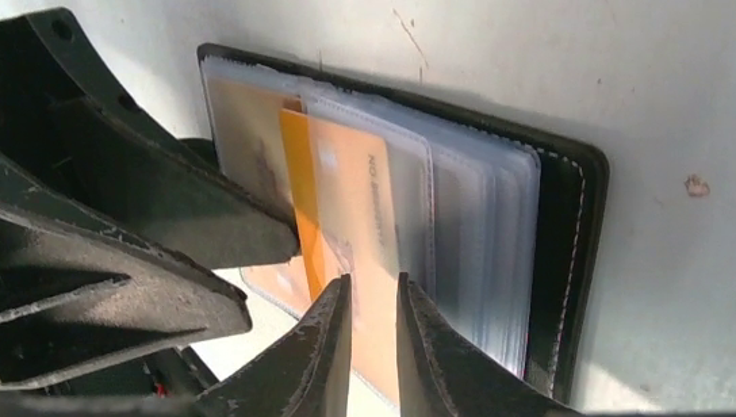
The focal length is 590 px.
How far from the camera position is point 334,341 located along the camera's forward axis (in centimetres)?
10.2

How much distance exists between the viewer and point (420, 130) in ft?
0.44

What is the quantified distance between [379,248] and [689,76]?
88mm

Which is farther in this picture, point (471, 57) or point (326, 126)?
point (326, 126)

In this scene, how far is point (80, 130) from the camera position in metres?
0.20

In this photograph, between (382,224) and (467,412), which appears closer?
(467,412)

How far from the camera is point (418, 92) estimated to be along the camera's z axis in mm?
141

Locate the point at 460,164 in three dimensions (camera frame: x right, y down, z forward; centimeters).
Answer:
(2.0, -0.9, 12.4)

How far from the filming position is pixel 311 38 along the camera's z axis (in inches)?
6.54

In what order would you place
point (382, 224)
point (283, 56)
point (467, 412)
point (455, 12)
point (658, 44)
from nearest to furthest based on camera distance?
1. point (467, 412)
2. point (658, 44)
3. point (455, 12)
4. point (382, 224)
5. point (283, 56)

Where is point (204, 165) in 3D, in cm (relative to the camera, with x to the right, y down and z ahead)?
(-5.5, -1.4, 20.0)

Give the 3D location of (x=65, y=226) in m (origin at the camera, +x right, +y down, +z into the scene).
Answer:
(-0.080, 0.005, 0.156)

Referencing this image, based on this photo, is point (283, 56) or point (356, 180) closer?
point (356, 180)

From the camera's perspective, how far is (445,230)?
0.441 feet

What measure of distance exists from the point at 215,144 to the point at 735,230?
0.581 ft

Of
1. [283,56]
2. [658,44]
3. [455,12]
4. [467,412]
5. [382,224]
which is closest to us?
[467,412]

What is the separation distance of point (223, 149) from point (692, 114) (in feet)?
0.53

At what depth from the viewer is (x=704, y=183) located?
9.6 centimetres

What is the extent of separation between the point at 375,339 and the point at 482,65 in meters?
0.09

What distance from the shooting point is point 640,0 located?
94 mm

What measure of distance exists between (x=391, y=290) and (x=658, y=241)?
74 mm

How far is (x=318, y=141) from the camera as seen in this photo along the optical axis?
16.4cm

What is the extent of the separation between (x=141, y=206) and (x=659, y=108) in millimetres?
170
